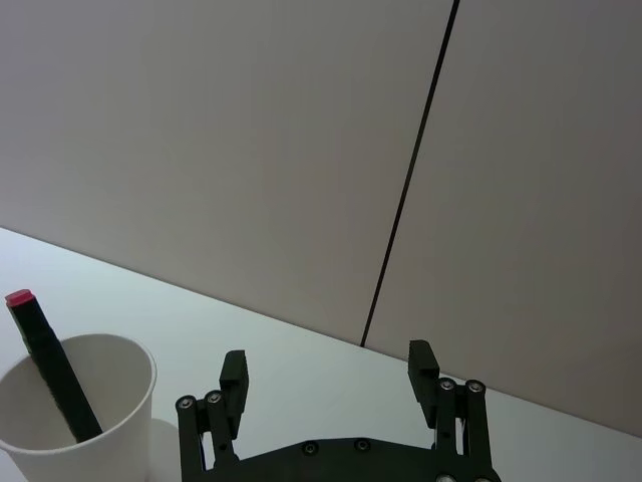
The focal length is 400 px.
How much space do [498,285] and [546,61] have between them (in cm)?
19.5

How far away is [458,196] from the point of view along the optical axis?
35.0 cm

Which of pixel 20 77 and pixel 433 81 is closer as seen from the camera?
pixel 433 81

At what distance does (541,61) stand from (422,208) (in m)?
0.144

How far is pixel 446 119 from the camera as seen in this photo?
325 millimetres

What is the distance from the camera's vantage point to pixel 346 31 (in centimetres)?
31.9

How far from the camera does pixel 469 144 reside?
12.87 inches

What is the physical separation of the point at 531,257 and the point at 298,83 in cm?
26.0

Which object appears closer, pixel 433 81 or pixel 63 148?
pixel 433 81

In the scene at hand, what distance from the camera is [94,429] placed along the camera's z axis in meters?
0.271

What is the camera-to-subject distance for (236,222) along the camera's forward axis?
1.451 ft

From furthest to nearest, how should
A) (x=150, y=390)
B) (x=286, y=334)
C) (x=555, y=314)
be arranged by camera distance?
(x=286, y=334)
(x=555, y=314)
(x=150, y=390)

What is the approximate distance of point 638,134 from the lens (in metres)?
0.285

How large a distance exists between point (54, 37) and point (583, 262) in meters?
0.556

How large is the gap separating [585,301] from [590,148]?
0.141 metres

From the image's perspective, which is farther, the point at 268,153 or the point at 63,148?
the point at 63,148

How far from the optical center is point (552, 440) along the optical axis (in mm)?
396

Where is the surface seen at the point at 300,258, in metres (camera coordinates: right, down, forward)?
(-0.020, 0.019, 0.436)

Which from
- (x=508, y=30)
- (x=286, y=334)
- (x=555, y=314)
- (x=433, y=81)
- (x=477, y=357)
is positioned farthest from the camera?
(x=286, y=334)

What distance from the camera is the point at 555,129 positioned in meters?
0.301

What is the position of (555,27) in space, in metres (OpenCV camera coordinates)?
(0.166, -0.150, 0.274)

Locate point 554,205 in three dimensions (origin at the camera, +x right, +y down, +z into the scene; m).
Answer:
(0.196, -0.030, 0.326)

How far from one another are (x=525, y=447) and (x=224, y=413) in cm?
36.8
